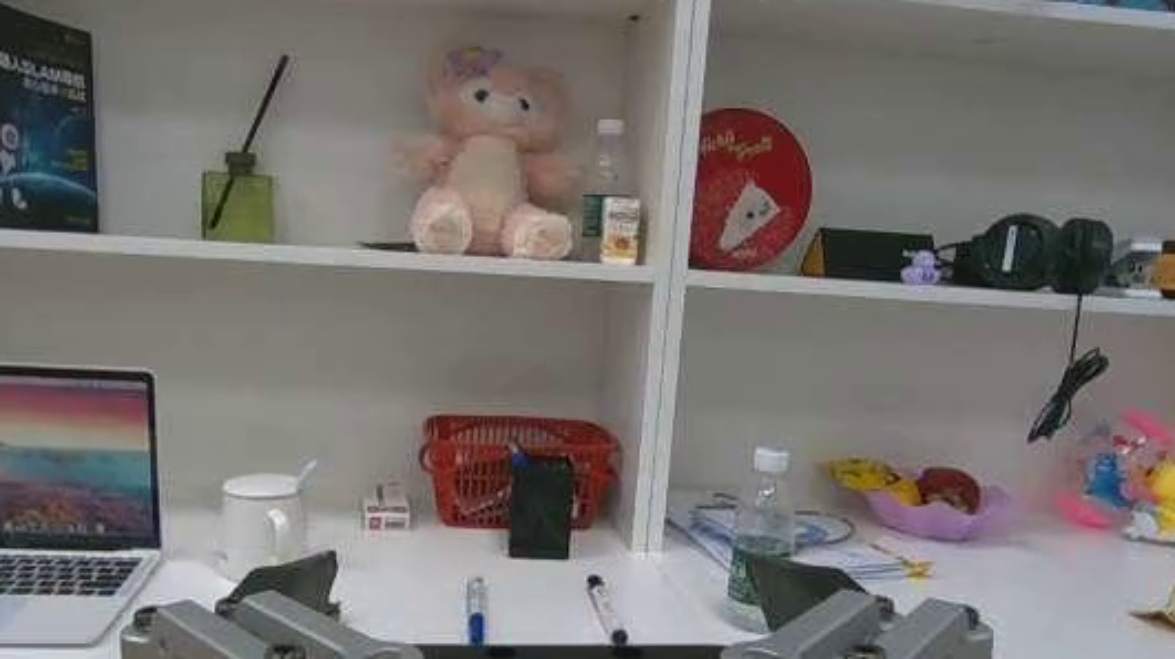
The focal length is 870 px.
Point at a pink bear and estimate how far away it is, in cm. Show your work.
Location: (494, 171)
Endpoints: (399, 148), (565, 157)
Apparent size = sqrt((565 - 399)^2 + (157 - 148)^2) = 166 px
True size: about 21.3 cm
Distance = focal length * true size / apparent size = 870 * 21.3 / 166 = 111.6 cm
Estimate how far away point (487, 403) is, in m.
1.25
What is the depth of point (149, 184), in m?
1.15
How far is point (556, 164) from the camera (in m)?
1.11
